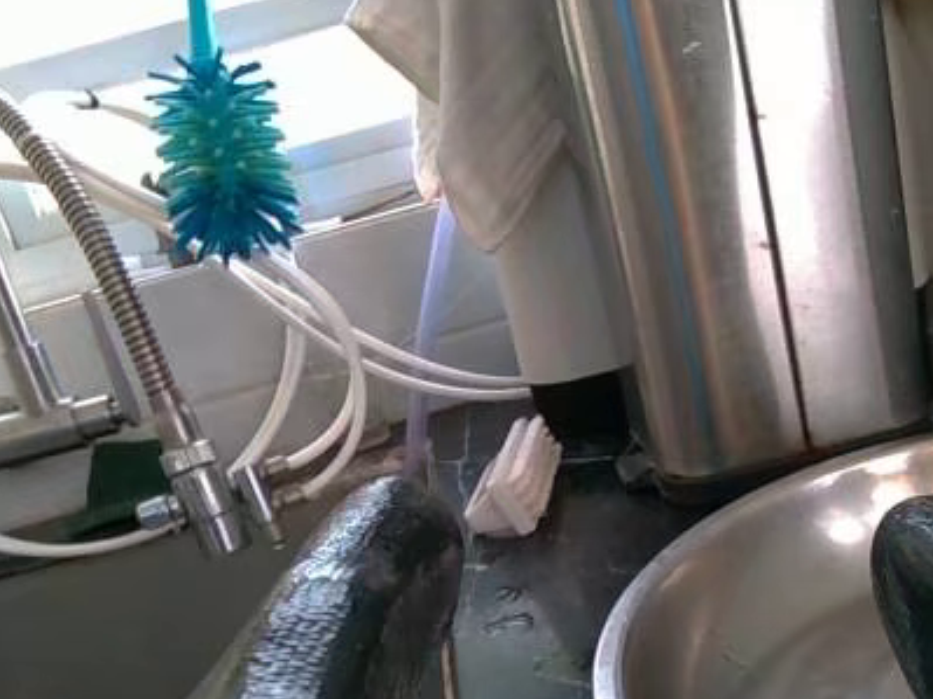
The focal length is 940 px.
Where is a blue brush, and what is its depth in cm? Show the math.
Pixel: (235, 202)
Endpoints: (160, 107), (272, 83)
Apparent size = √((272 − 160)² + (107 − 83)²) = 115 px
True size ≈ 4.9 cm
Distance = focal length × true size / apparent size = 940 × 4.9 / 115 = 40.1 cm
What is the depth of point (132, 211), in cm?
42.2
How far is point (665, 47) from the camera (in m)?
0.296
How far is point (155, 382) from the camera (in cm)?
39.4
